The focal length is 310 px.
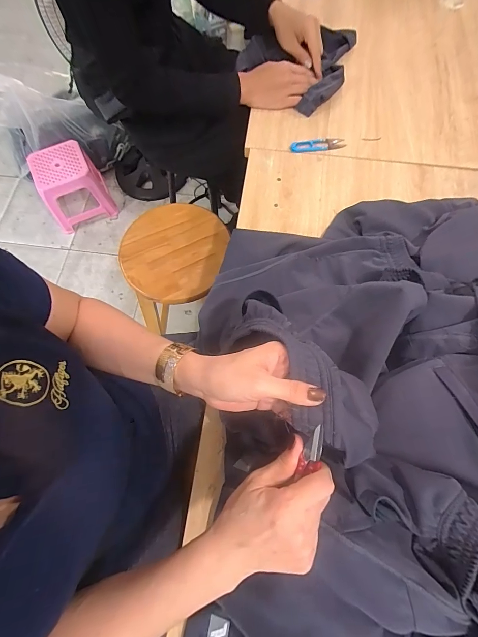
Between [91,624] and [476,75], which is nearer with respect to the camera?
[91,624]

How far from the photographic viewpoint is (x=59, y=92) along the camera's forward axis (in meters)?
1.509

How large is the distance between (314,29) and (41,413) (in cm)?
86.7

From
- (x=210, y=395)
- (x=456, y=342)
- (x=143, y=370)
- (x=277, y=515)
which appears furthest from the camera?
(x=456, y=342)

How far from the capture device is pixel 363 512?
32.2 centimetres

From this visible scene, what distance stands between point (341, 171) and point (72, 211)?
1.395 meters

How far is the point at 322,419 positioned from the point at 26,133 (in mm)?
1640

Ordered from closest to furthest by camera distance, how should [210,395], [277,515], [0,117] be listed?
[277,515], [210,395], [0,117]

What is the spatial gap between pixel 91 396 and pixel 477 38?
3.870ft

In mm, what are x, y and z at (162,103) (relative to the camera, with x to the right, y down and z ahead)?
(-169, -474, 692)

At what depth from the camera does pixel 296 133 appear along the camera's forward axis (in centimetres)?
69.7

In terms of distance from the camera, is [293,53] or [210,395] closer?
[210,395]

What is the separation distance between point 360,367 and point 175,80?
0.671 metres

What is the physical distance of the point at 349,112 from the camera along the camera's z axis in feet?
2.337

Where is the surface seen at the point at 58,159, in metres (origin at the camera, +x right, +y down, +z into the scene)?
(-0.764, -0.673, 1.326)

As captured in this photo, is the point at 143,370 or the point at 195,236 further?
the point at 195,236

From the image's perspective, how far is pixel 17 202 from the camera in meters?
1.559

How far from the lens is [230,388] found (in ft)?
0.911

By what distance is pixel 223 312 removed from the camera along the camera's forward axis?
0.533 metres

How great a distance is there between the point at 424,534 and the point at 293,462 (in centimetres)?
15.7

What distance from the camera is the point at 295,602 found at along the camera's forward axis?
30.6 centimetres

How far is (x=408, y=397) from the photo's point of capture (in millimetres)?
361

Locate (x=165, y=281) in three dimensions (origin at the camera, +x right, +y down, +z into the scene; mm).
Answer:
(-178, -90, 755)
